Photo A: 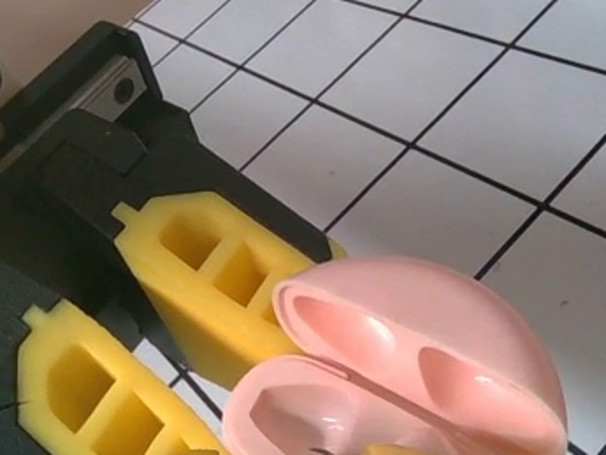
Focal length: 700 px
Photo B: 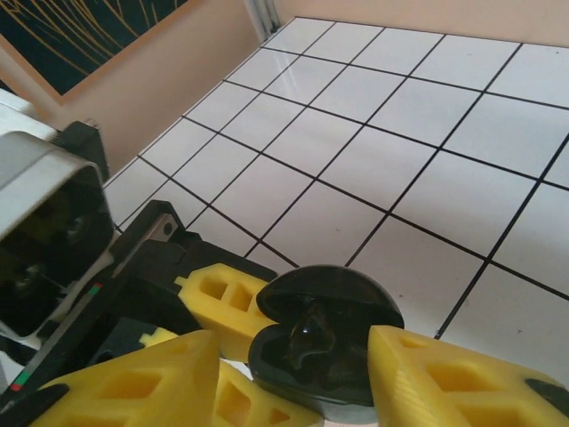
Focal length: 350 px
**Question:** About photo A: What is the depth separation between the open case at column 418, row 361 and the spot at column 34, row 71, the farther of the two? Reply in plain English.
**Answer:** by 646 millimetres

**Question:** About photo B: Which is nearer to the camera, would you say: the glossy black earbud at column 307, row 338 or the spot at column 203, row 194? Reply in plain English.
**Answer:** The glossy black earbud at column 307, row 338, by the look of it.

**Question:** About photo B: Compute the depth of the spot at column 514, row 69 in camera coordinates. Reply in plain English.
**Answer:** That's 416 millimetres.

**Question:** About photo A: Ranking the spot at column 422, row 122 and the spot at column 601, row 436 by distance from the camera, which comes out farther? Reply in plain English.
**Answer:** Probably the spot at column 422, row 122.

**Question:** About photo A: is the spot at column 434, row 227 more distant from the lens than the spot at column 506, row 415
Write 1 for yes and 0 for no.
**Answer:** 1

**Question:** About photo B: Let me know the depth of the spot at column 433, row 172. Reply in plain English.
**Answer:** Roughly 372 millimetres.

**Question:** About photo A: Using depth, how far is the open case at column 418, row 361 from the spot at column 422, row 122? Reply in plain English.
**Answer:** ~368 millimetres

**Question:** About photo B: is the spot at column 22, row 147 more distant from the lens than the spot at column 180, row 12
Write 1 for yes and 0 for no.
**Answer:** 0

